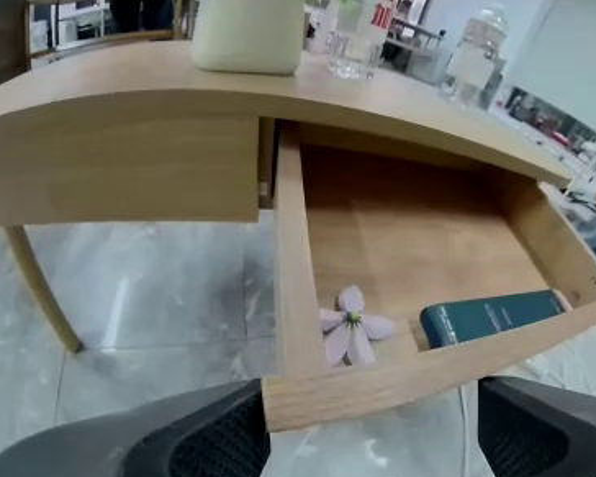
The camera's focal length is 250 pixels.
Depth check: which is nearer the camera, the spot at (423, 45) or the spot at (374, 272)?
The spot at (374, 272)
Depth check: which is nearer the camera, the spot at (357, 243) or the spot at (351, 107)?
The spot at (351, 107)
Depth check: which is nearer the camera, the spot at (429, 69) or the spot at (365, 223)?
The spot at (365, 223)
What distance separates the spot at (578, 115) from the camera? No need to be exact.
1336 mm
